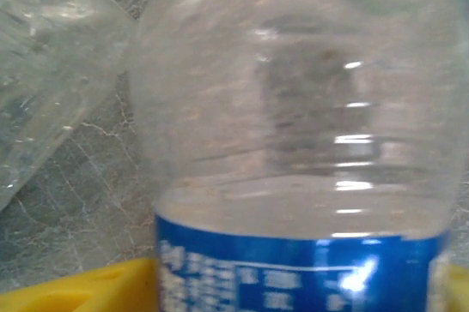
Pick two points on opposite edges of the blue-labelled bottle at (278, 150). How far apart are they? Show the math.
Real size ≈ 9.7 cm
Opposite edges: (143, 150), (465, 150)
Size in the image = 465 - 143 = 322 px
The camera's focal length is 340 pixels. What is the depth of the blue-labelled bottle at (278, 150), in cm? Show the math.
Distance = focal length × real size / size in the image = 340 × 9.7 / 322 = 10.2 cm
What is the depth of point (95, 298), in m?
0.07
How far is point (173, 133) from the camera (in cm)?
10.4
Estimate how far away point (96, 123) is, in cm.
10.6
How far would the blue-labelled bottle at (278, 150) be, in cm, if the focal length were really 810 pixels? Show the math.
Distance = focal length × real size / size in the image = 810 × 9.7 / 322 = 24.4 cm
